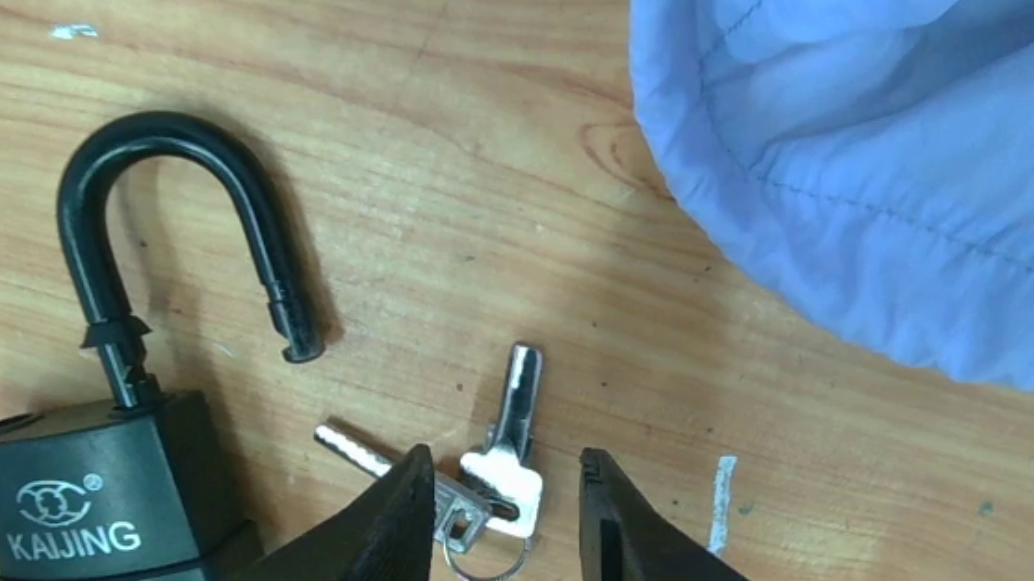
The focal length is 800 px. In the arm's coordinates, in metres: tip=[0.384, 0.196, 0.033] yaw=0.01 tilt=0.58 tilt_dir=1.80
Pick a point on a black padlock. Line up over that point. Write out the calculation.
Black padlock: at (99, 479)
Going straight down, the gripper lands at: (521, 441)
Offset right in the picture ≈ -0.078 m
Offset up in the picture ≈ -0.003 m
Picture right, in the arm's axes = (cos(yaw), sin(yaw)) = (cos(0.01), sin(0.01)) = (1.000, 0.010)
Picture up, in the arm's axes = (-sin(yaw), cos(yaw)) = (-0.010, 1.000)
Move = offset right × picture right + offset up × picture up = -0.078 × (1.000, 0.010) + (-0.003) × (-0.010, 1.000) = (-0.078, -0.004) m
Goal = tip + move = (0.384, 0.196) + (-0.078, -0.004) = (0.306, 0.192) m
Distance to move = √((-0.078)² + (-0.004)²) = 0.078 m
Lined up before the move (within 0.02 m)? 0.078 ≥ 0.02, so no
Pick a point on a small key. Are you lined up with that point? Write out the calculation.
Small key: at (465, 511)
Going straight down, the gripper lands at: (521, 441)
Offset right in the picture ≈ -0.012 m
Offset up in the picture ≈ -0.017 m
Picture right, in the arm's axes = (cos(yaw), sin(yaw)) = (cos(0.01), sin(0.01)) = (1.000, 0.010)
Picture up, in the arm's axes = (-sin(yaw), cos(yaw)) = (-0.010, 1.000)
Move = offset right × picture right + offset up × picture up = -0.012 × (1.000, 0.010) + (-0.017) × (-0.010, 1.000) = (-0.012, -0.017) m
Goal = tip + move = (0.384, 0.196) + (-0.012, -0.017) = (0.372, 0.179) m
Distance to move = √((-0.012)² + (-0.017)²) = 0.021 m
Lined up (within 0.02 m)? 0.021 ≥ 0.02, so no
